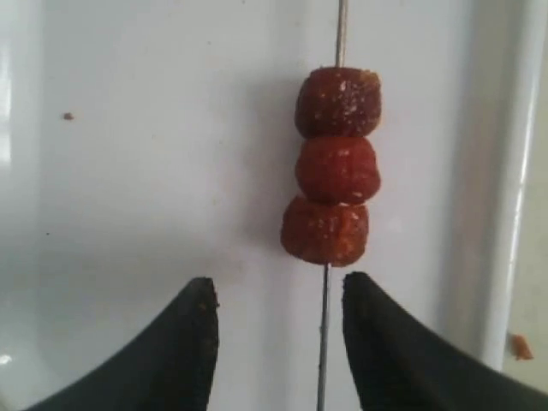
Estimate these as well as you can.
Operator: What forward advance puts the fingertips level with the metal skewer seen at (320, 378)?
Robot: 1.9 cm
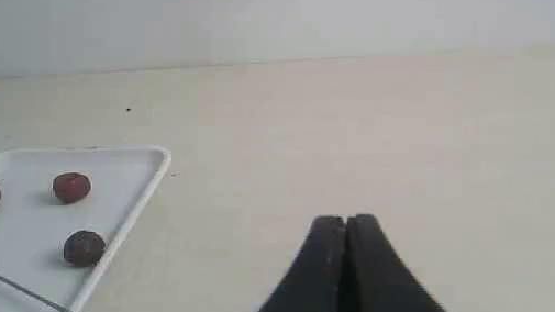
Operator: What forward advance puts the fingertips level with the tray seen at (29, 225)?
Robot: 27.8 cm
